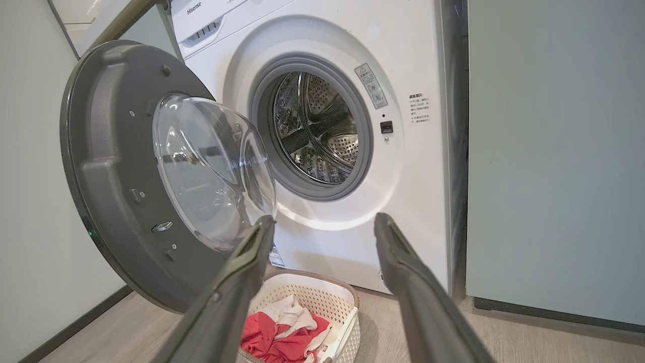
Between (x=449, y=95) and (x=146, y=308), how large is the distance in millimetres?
1184

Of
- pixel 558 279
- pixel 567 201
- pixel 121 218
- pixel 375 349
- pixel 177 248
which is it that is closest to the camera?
pixel 121 218

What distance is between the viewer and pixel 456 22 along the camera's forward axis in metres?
0.366

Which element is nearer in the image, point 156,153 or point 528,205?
point 156,153

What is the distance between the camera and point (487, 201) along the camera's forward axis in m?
0.431

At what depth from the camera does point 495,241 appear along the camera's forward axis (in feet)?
1.505

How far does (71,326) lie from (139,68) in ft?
3.906

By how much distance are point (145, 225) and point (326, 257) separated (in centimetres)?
53.8

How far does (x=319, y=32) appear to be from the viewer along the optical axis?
0.437m

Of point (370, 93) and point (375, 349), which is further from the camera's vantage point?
point (375, 349)

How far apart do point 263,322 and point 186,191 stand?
392 mm

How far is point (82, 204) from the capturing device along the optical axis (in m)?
0.230

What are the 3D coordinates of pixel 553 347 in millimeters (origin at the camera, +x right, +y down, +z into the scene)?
(484, 344, 485)

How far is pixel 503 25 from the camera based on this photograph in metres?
0.312

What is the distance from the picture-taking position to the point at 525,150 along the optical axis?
368 millimetres

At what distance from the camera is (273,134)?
0.673 m

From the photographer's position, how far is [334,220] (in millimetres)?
652

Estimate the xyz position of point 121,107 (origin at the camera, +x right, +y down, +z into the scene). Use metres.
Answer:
(-0.222, -0.084, 0.262)

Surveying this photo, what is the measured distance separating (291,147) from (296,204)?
16.5 cm

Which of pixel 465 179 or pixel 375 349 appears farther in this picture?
pixel 375 349

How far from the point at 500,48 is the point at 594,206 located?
283 millimetres

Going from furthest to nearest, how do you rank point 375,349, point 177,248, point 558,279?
point 375,349 > point 558,279 > point 177,248

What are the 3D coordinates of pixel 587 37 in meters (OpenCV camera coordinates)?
(0.328, -0.180, 0.279)
